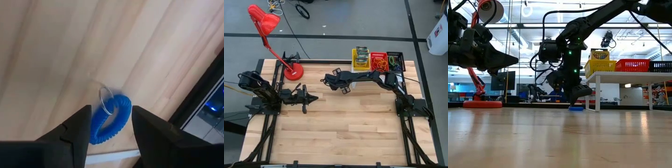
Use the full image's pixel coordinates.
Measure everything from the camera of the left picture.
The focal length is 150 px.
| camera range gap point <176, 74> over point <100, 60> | 6.9 centimetres |
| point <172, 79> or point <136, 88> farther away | Point <172, 79> |
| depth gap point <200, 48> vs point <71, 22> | 9.3 centimetres |
